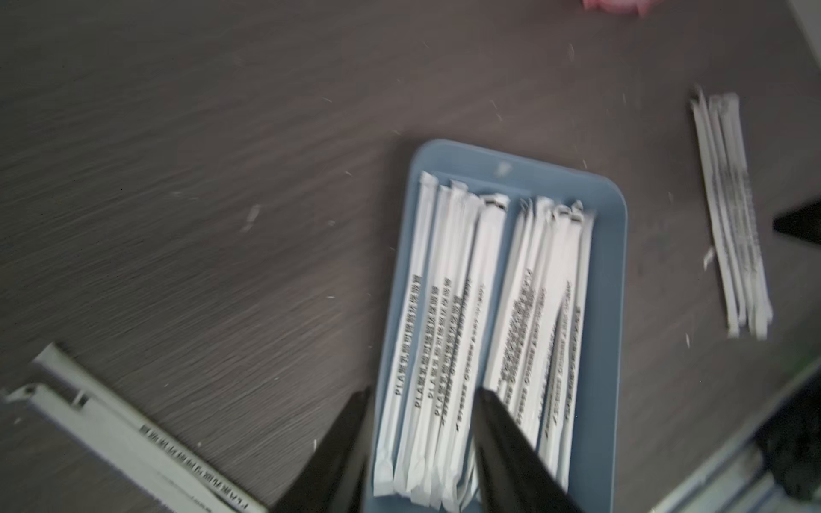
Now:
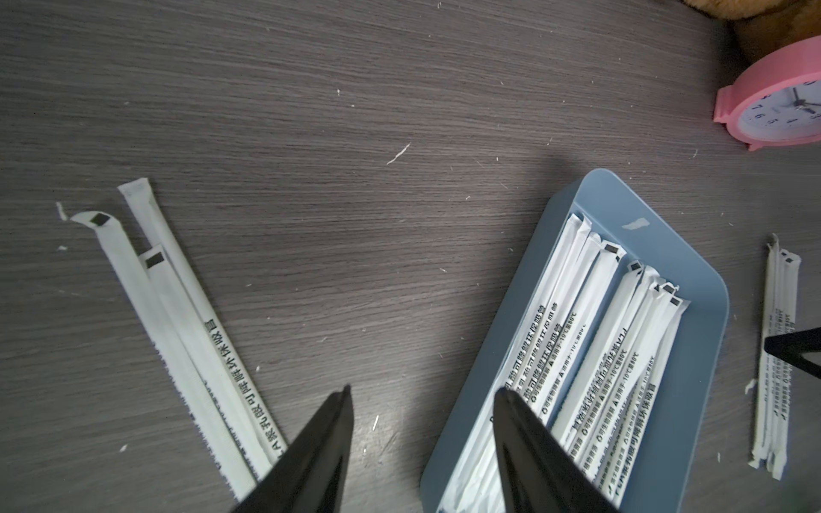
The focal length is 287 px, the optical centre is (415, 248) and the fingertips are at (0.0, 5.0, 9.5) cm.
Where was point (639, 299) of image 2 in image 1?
[538, 234]
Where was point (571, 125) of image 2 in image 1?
[414, 100]
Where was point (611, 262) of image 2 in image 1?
[494, 215]
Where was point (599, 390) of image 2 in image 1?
[517, 337]
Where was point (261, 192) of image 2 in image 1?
[145, 308]
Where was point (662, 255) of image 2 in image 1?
[545, 184]
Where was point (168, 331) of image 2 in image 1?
[115, 447]
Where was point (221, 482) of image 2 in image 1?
out of view
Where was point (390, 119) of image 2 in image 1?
[233, 190]
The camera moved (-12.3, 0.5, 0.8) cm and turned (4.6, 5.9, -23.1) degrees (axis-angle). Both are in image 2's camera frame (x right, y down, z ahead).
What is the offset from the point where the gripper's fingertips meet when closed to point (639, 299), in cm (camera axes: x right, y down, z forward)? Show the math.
Match in image 1: (538, 234)
Lens distortion: small
Corrected for the turn = (538, 234) rotated by (-4.6, -5.9, 23.1) degrees = (497, 299)
Shift in x = 497 - 639 = -142 px
Pixels from centre = 497 - 415 = 82 px
Depth = (focal length * move right - pixels from centre * move ahead) / shift = (287 * (-12.3) - 82 * 0.8) / (-142) = (-3530.1 - 65.6) / (-142) = -3595.7 / (-142) = 25.3 cm
Right of the camera ≈ 19.7 cm
Down from the camera ≈ 4.2 cm
From the fingertips = (right, down, depth) - fingertips = (19.7, 4.2, 25.3) - (0.0, 5.0, 9.5) = (19.7, -0.8, 15.8) cm
Between the fingers? no
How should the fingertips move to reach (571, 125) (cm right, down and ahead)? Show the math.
Match in image 1: (414, 100)
Lens distortion: small
Corrected for the turn = (414, 100) rotated by (-4.6, -5.9, 23.1) degrees = (437, 133)
Shift in x = 437 - 571 = -134 px
Pixels from centre = 437 - 415 = 22 px
Depth = (focal length * move right - pixels from centre * move ahead) / shift = (287 * (-12.3) - 22 * 0.8) / (-134) = (-3530.1 - 17.6) / (-134) = -3547.7 / (-134) = 26.5 cm
Right of the camera ≈ 14.3 cm
Down from the camera ≈ -10.6 cm
From the fingertips = (right, down, depth) - fingertips = (14.3, -10.6, 26.5) - (0.0, 5.0, 9.5) = (14.3, -15.6, 17.0) cm
Between the fingers? no
